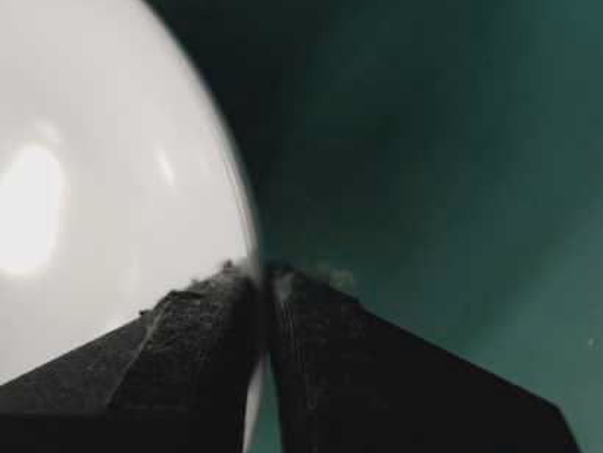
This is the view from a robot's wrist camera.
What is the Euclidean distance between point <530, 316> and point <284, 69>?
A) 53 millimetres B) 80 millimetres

B)

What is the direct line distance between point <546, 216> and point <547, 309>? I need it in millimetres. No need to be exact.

21 millimetres.

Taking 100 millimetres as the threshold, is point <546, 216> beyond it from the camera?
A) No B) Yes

B)

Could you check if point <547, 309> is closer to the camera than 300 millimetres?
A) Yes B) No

A)

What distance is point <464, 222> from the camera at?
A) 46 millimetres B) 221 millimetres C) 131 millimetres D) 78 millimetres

B)

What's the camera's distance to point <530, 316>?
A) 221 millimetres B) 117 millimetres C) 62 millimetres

A)

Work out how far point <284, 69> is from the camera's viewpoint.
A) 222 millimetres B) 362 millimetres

A)

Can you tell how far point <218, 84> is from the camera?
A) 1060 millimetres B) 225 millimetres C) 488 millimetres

B)

